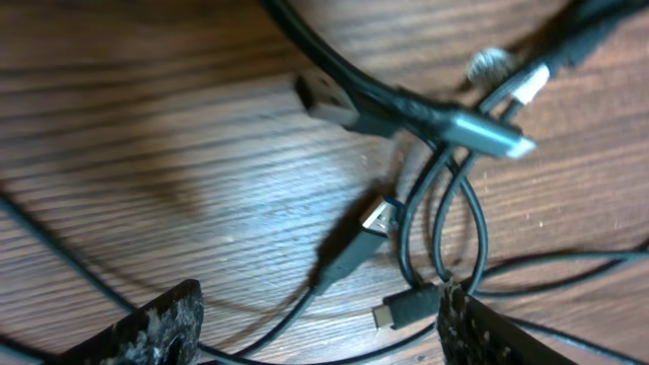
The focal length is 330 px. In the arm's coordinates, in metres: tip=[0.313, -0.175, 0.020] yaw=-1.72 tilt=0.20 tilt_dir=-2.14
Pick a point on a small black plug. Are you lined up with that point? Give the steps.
Small black plug: pixel (394, 311)
Spot straight below the gripper: (308, 234)
Gap right in the picture ≈ 0.034 m
Gap up in the picture ≈ -0.039 m
Picture right, in the arm's axes = (cos(yaw), sin(yaw)) = (cos(-1.72), sin(-1.72)) = (-0.149, -0.989)
Picture up, in the arm's axes = (-sin(yaw), cos(yaw)) = (0.989, -0.149)
Move = gap right · picture right + gap up · picture up = 0.034 · (-0.149, -0.989) + (-0.039) · (0.989, -0.149) = (-0.044, -0.028) m
Goal = tip + move = (0.313, -0.175) + (-0.044, -0.028) = (0.269, -0.203) m
Distance to move = √((-0.044)² + (-0.028)²) = 0.052 m
Lined up (within 0.02 m)? 0.052 ≥ 0.02, so no
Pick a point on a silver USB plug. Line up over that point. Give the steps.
Silver USB plug: pixel (377, 219)
Spot straight below the gripper: (308, 234)
Gap right in the picture ≈ 0.024 m
Gap up in the picture ≈ 0.008 m
Picture right, in the arm's axes = (cos(yaw), sin(yaw)) = (cos(-1.72), sin(-1.72)) = (-0.149, -0.989)
Picture up, in the arm's axes = (-sin(yaw), cos(yaw)) = (0.989, -0.149)
Move = gap right · picture right + gap up · picture up = 0.024 · (-0.149, -0.989) + 0.008 · (0.989, -0.149) = (0.004, -0.025) m
Goal = tip + move = (0.313, -0.175) + (0.004, -0.025) = (0.317, -0.200) m
Distance to move = √(0.004² + (-0.025)²) = 0.025 m
Already lined up (within 0.02 m)? 0.025 ≥ 0.02, so no
